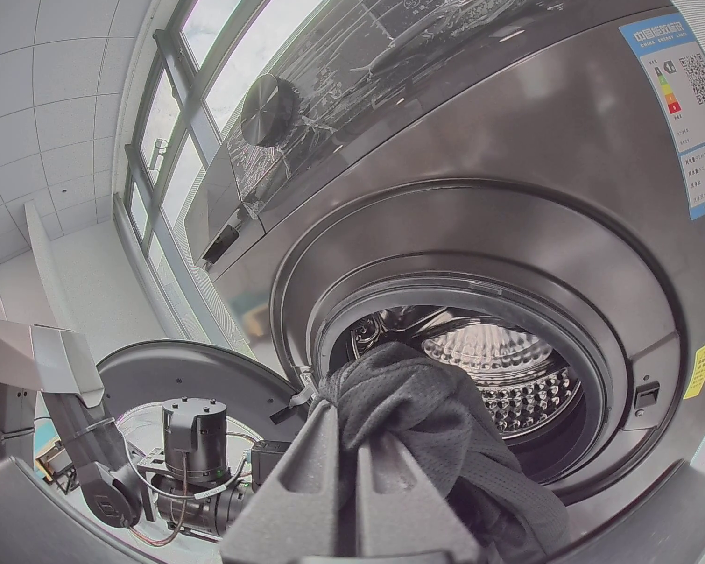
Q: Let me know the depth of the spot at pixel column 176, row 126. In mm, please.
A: 1344
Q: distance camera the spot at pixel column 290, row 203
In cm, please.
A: 20.5
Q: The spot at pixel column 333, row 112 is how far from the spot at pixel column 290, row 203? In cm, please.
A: 8.8
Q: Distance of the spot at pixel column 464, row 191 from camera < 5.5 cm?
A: no
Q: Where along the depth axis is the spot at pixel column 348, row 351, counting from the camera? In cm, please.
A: 35.1
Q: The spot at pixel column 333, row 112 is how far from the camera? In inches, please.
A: 5.7
